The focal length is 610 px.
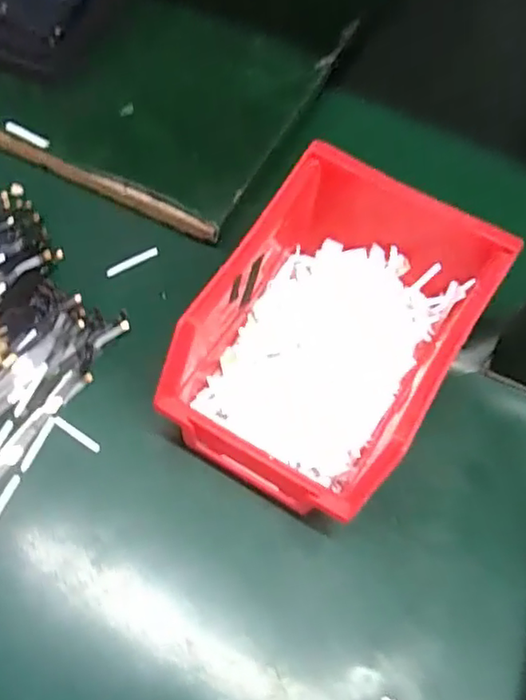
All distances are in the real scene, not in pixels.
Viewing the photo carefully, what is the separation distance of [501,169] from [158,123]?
20.7 centimetres

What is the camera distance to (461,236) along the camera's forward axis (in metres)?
0.304

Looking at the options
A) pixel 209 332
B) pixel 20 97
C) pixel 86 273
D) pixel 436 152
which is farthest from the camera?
pixel 436 152

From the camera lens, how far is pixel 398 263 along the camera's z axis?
0.325 meters

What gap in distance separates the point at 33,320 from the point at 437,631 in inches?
10.15

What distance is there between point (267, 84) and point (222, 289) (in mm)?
193

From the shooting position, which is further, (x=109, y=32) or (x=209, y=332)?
(x=109, y=32)

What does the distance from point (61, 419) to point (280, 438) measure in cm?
11.4

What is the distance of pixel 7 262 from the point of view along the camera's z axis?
342 millimetres

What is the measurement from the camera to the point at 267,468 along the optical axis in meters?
0.277

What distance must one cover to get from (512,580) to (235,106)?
306 mm

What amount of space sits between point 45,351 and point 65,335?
0.014 metres

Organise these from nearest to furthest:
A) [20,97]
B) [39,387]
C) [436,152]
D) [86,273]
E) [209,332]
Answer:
[209,332], [39,387], [86,273], [20,97], [436,152]

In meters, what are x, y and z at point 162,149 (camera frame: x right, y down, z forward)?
(-0.063, -0.112, 0.387)

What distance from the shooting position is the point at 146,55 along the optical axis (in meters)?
0.424

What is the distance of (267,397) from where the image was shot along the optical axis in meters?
0.303

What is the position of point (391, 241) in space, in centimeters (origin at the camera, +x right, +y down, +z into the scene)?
(5.9, -4.7, 32.5)

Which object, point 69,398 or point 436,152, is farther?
point 436,152

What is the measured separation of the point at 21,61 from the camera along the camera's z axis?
39.3cm

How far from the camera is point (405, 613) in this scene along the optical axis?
27.8cm

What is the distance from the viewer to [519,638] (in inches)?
10.56

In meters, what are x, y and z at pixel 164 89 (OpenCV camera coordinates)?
(-0.064, -0.150, 0.406)

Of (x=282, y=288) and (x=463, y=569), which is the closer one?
(x=463, y=569)
